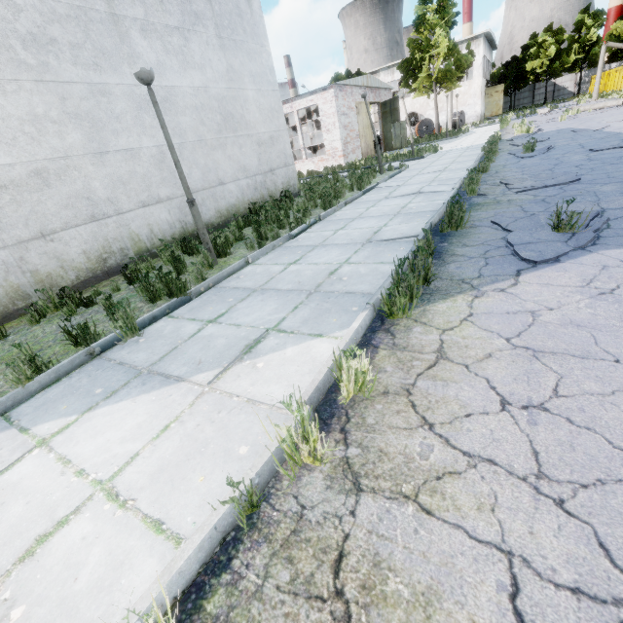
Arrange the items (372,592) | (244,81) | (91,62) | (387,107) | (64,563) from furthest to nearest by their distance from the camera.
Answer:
(387,107) > (244,81) > (91,62) > (64,563) > (372,592)

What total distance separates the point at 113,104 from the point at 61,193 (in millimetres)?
2516

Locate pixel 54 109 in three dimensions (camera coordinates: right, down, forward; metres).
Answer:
(-5.22, -4.11, 6.34)

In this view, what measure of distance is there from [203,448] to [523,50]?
83.0 meters

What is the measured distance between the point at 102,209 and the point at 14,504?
6.86 meters

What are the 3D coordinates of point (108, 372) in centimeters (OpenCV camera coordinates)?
(-227, 68, 348)

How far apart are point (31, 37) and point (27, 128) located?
1.71 meters

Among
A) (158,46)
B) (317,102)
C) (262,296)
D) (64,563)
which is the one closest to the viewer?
(64,563)

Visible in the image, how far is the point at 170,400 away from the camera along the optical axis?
9.16 feet

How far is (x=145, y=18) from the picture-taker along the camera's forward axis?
7.72 meters

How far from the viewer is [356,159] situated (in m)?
21.7

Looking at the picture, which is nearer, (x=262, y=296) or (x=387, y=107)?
(x=262, y=296)

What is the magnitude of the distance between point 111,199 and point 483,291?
318 inches

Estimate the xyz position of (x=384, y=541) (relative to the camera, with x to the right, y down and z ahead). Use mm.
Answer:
(351, 1099, 1487)

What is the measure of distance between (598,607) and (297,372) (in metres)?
2.08

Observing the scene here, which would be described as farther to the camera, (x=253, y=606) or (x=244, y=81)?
(x=244, y=81)

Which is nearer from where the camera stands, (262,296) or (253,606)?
(253,606)

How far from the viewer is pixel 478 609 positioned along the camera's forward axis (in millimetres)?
1219

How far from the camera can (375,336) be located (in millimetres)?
3014

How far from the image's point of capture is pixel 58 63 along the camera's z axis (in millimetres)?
6340

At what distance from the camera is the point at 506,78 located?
49562mm

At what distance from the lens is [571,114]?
21859mm

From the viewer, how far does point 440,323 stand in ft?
9.76
